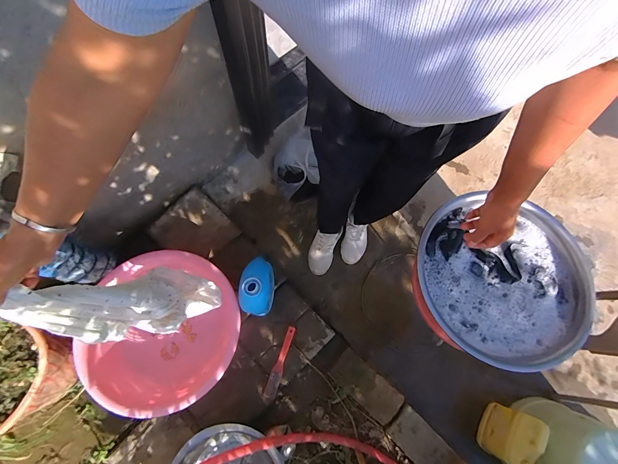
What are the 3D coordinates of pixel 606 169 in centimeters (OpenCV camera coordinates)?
(128.3, -27.0, 129.8)

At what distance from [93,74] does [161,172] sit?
75.3cm

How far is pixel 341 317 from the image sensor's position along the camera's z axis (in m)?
1.097

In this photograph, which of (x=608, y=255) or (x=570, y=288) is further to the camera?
(x=608, y=255)

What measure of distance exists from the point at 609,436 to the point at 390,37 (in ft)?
3.731

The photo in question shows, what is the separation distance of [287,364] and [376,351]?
0.318 m

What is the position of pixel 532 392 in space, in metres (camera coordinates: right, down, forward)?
(0.765, 0.551, 1.030)

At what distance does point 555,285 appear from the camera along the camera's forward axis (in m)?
0.638

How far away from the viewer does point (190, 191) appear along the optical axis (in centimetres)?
109.7

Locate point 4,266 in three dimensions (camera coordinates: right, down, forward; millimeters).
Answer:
(-345, 39, 341)

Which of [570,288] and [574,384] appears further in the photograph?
[574,384]

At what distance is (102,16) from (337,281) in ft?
3.293

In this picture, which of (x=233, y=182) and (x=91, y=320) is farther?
(x=233, y=182)

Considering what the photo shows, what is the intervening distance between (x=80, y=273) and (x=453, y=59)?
0.949 m

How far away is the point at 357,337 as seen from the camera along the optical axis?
1.080m

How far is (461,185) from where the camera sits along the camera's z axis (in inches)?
49.99

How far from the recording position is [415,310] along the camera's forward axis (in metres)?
1.101

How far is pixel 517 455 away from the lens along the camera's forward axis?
32.35 inches

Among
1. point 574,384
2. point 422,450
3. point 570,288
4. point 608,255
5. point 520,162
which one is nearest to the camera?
point 520,162

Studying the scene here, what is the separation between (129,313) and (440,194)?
114.9cm

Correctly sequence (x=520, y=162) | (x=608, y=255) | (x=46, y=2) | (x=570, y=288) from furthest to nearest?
(x=608, y=255), (x=570, y=288), (x=46, y=2), (x=520, y=162)

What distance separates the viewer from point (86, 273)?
0.820 meters

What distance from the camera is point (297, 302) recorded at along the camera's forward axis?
105.5 cm
